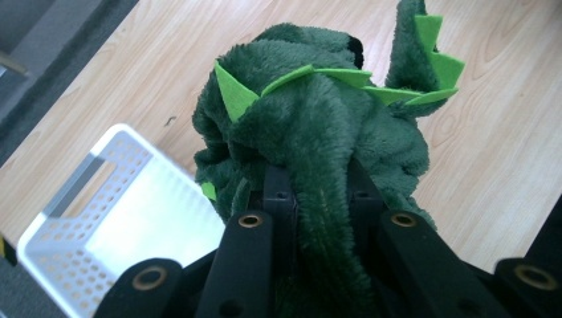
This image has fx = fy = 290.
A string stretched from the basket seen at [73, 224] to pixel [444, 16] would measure 0.516 m.
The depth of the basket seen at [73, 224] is 0.330 m.
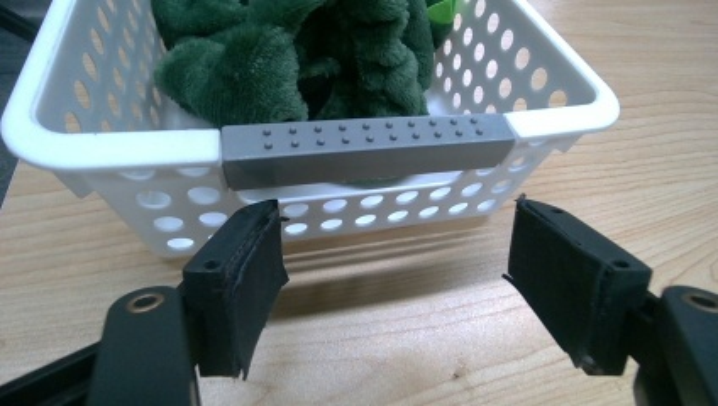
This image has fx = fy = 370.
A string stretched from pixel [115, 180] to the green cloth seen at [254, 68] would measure 0.057 m.
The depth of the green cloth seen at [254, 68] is 0.124 m.
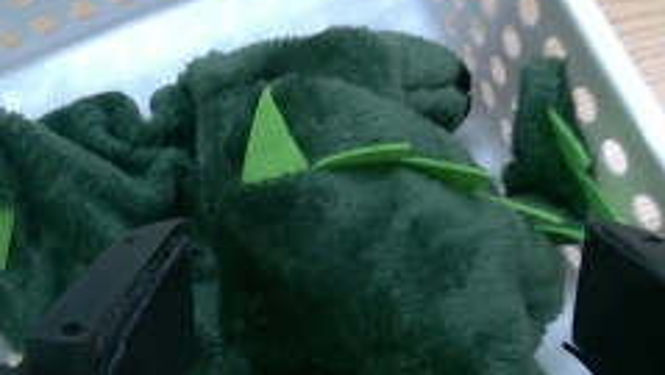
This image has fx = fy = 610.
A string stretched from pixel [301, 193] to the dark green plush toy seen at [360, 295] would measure 0.022 m.
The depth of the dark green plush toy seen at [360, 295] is 0.103 m.
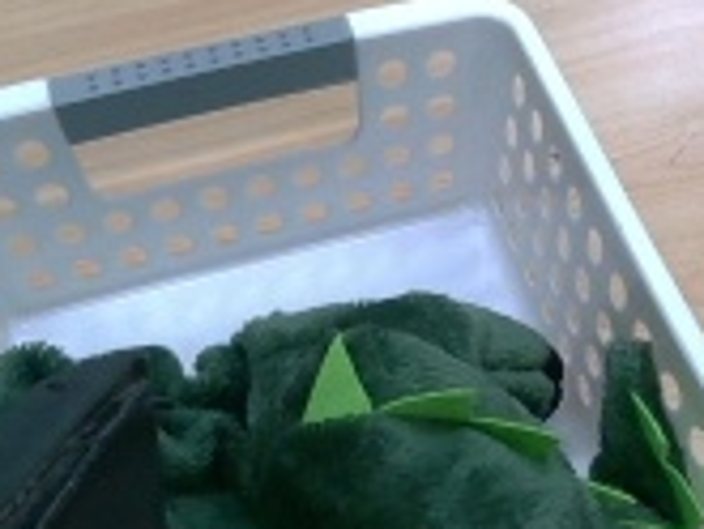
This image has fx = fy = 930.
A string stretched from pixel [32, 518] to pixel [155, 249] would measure 0.219 m.
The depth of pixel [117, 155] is 0.317 m.
